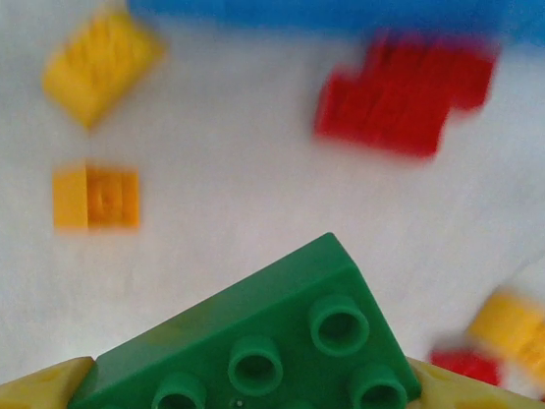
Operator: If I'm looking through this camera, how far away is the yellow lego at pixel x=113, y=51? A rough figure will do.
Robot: It's 7 in away.
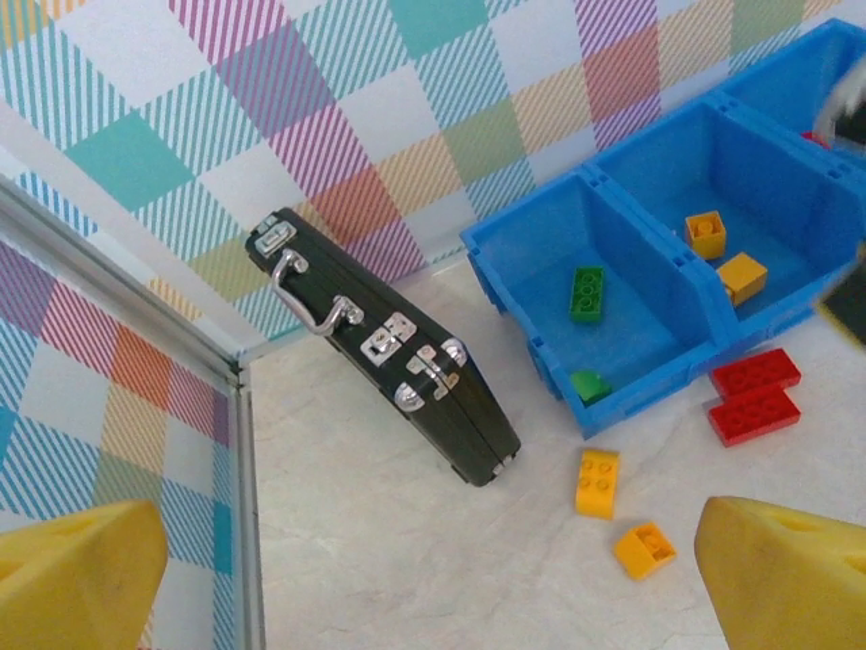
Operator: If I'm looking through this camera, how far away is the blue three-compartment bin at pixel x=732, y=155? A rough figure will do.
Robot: It's 22 in away.
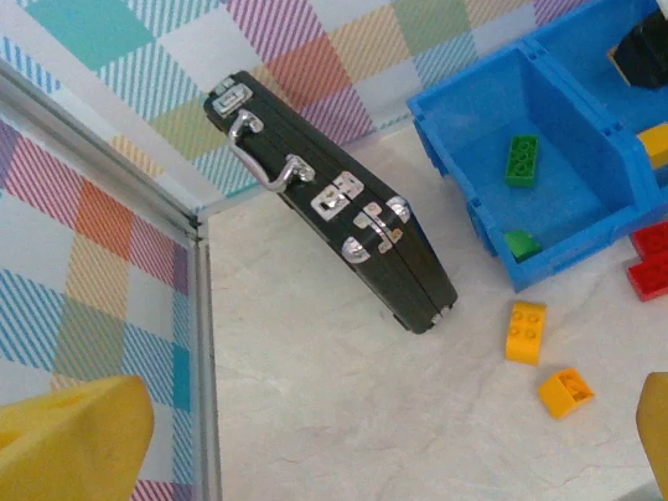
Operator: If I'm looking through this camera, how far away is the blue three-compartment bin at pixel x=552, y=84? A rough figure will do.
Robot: It's 20 in away.
